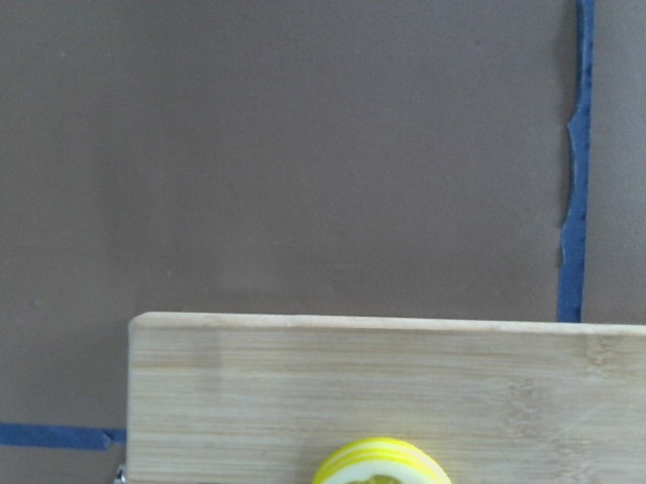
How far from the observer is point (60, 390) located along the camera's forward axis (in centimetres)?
20.5

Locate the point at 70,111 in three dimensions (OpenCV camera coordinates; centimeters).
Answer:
(-11.1, -5.6, 20.3)

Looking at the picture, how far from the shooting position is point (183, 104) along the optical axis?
0.659 feet

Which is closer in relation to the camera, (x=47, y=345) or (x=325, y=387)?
(x=325, y=387)

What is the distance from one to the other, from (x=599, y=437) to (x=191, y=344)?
0.163 meters

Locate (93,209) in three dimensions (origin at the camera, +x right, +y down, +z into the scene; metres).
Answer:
(-0.101, -0.014, 0.203)

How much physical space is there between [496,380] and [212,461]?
0.116 metres

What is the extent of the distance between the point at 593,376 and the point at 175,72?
0.210 m

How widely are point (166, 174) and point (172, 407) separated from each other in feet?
0.317

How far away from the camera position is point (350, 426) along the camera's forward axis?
0.183 m

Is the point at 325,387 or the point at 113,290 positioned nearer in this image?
the point at 325,387

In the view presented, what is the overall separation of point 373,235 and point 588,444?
116 mm

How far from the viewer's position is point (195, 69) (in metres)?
0.200

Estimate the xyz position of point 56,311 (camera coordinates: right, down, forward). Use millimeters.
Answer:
(-118, 31, 205)

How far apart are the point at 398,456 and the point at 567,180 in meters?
0.130

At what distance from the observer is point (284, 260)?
0.656ft

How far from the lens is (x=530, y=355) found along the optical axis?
0.180 meters

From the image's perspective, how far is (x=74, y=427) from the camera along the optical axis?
20.5cm

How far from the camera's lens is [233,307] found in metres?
0.201

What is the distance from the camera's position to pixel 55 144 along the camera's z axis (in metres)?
0.204

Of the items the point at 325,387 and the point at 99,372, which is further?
the point at 99,372
